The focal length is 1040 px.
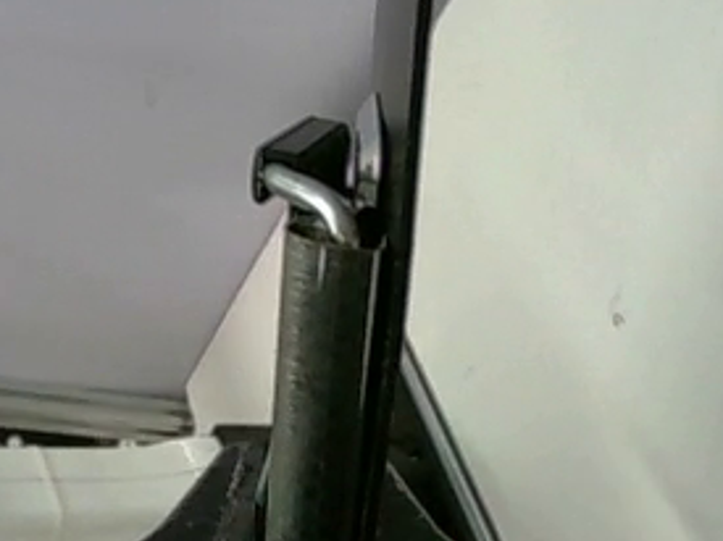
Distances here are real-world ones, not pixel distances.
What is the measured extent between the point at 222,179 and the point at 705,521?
47.0cm

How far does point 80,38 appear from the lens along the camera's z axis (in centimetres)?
69.3

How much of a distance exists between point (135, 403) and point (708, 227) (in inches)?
23.93

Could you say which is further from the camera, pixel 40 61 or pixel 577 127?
pixel 40 61

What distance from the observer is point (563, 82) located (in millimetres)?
610

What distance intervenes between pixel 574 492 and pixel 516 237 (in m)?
0.156

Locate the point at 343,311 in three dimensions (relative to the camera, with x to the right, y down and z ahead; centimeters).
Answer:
(-0.2, 0.4, 10.2)

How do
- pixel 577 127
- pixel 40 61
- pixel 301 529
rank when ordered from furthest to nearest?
pixel 40 61 → pixel 577 127 → pixel 301 529

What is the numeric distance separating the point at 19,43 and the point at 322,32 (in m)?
0.209

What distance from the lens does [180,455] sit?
0.554m

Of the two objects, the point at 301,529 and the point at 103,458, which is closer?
the point at 301,529

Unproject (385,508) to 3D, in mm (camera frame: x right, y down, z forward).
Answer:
(2, 26, 112)

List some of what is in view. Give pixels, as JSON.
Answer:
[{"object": "board", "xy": [408, 6]}]

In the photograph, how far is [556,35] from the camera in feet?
2.044

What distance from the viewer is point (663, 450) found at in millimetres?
499

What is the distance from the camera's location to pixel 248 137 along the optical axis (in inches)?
31.22

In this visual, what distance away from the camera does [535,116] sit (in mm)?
624

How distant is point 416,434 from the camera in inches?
25.77
